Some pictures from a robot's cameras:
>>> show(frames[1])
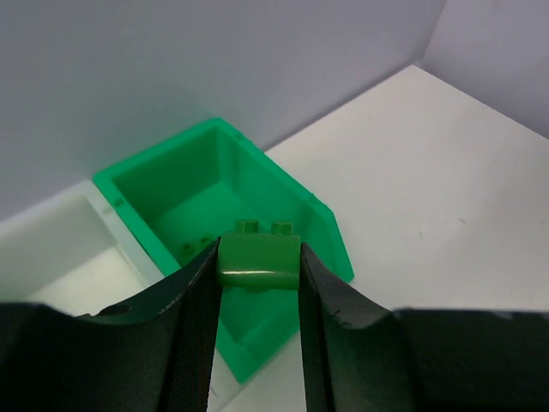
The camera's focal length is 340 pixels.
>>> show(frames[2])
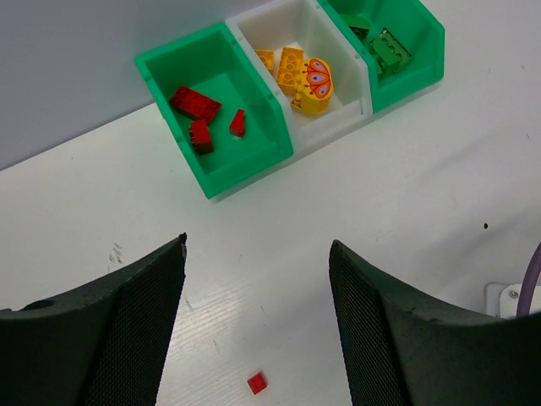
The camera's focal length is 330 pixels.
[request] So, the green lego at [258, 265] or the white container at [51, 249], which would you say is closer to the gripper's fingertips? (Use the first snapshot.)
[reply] The green lego
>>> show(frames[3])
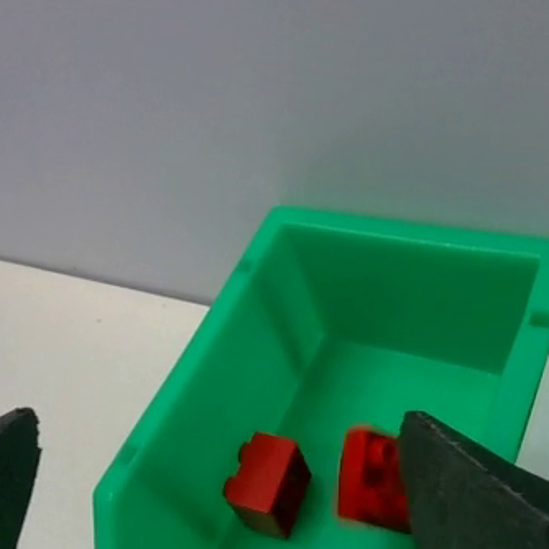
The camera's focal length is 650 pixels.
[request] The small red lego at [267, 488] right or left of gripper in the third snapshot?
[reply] Right
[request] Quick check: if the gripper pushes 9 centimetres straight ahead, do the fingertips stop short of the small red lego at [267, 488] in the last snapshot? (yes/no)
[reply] No
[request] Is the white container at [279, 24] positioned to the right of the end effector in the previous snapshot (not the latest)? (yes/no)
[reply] Yes
